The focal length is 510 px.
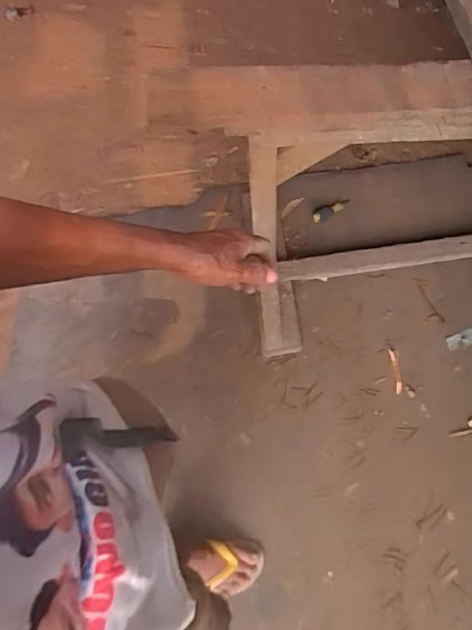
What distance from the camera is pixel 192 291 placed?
1.44 meters

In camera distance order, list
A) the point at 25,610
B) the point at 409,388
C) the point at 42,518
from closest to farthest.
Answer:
the point at 25,610, the point at 42,518, the point at 409,388

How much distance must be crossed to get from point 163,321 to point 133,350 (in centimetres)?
9.9

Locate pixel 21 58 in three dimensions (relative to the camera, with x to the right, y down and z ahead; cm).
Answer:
(-71.0, -87.4, 172.3)

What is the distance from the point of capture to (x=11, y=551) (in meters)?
0.33

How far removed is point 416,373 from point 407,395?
0.199 ft

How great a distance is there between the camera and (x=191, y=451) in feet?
4.28

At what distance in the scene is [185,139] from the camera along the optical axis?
1.60m

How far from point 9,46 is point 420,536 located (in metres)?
1.90

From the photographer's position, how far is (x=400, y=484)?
3.994 ft

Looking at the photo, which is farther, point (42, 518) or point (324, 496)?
point (324, 496)

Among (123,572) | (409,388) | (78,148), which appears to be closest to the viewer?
(123,572)

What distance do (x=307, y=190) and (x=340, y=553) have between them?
2.980 feet

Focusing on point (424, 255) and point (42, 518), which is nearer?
point (42, 518)

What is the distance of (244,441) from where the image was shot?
1.31 metres

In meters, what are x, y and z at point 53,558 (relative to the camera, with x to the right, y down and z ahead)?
(-0.101, 0.135, 0.362)

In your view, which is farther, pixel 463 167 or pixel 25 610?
pixel 463 167

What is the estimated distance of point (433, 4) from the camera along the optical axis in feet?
5.52

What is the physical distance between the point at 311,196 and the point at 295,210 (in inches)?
2.50

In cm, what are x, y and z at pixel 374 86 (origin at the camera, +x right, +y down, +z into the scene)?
(21.0, -34.9, 70.0)

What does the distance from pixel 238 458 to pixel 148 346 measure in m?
0.36

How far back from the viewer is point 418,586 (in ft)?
3.81

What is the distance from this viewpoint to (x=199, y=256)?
57.7 cm
